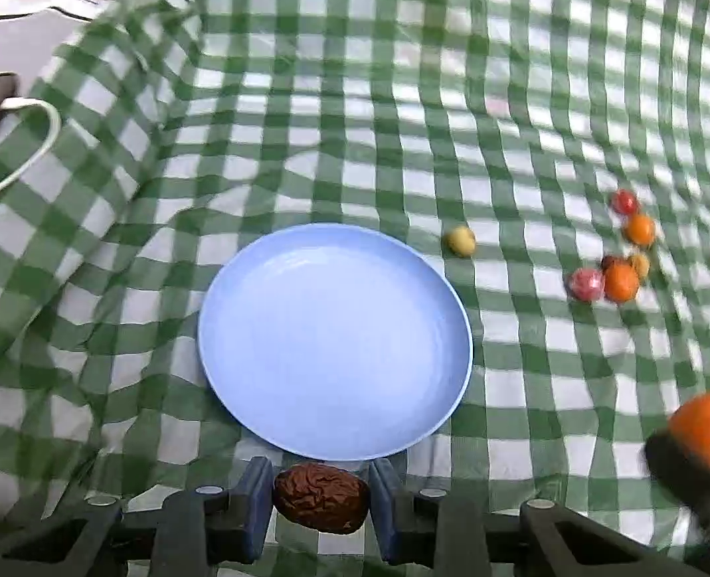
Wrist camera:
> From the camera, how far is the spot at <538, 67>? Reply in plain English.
About 58.9 cm from the camera.
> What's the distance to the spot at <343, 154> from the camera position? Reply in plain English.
49.5 cm from the camera.
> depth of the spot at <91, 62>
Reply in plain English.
Approximately 36.1 cm.
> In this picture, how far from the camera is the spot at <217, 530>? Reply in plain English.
The spot at <217, 530> sits about 8.8 cm away.
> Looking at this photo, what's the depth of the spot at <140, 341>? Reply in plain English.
About 34.1 cm.
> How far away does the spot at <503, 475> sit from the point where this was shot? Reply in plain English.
31.9 cm from the camera.
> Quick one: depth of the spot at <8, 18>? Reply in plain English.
33.2 cm from the camera.
